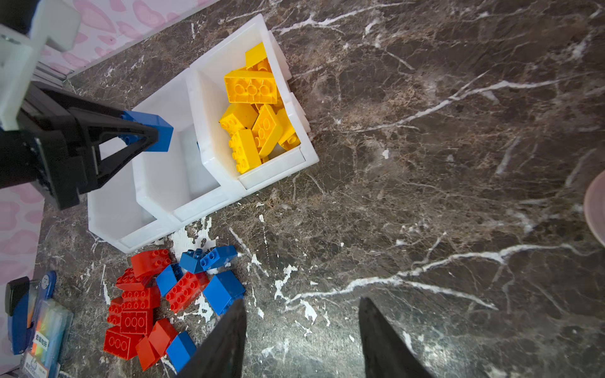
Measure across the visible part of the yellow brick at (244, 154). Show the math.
Actual size ≈ 4.8 cm
Opposite edges: (238, 131), (249, 169)
Size in the image = √((249 - 238)² + (169 - 131)²) = 40 px
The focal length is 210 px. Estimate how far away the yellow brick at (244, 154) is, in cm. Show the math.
Depth = focal length · actual size / size in the image = 210 · 4.8 / 40 = 25.2 cm
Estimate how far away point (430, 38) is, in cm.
26.7
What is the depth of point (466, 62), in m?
0.250
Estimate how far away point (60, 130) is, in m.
0.162
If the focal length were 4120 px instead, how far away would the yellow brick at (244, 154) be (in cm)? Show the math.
Depth = focal length · actual size / size in the image = 4120 · 4.8 / 40 = 494.4 cm
